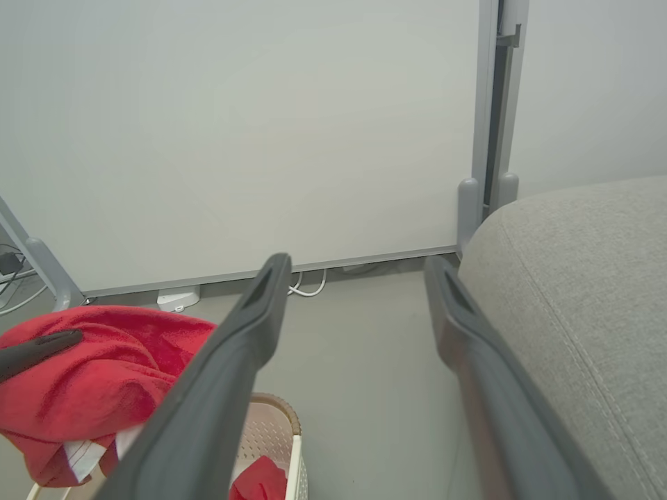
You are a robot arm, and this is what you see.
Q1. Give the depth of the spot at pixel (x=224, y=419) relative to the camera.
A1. 67 mm.

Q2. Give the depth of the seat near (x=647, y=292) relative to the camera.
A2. 218 mm.

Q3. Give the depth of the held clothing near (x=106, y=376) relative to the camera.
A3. 237 mm.

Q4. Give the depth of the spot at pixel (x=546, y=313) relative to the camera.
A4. 254 mm.

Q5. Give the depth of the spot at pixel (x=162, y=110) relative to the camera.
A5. 605 mm.

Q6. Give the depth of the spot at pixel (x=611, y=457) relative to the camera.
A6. 172 mm.

